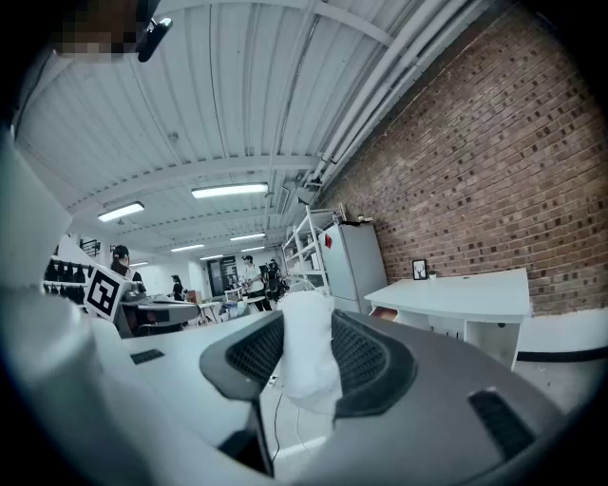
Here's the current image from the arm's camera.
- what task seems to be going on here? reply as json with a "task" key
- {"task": "holding a soft white item in the gripper"}
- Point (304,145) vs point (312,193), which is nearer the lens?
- Point (304,145).
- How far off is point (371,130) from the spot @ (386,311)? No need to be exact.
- 211 cm.
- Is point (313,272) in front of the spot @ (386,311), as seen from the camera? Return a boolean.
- False
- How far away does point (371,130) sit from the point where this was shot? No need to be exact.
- 148 cm.
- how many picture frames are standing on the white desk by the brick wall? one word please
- one
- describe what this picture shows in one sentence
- a fisheye view from a gripper with a soft white item between its dark fingers, in a workshop-like room with a brick wall, a white desk, a fridge-like cabinet and a few people in the background.
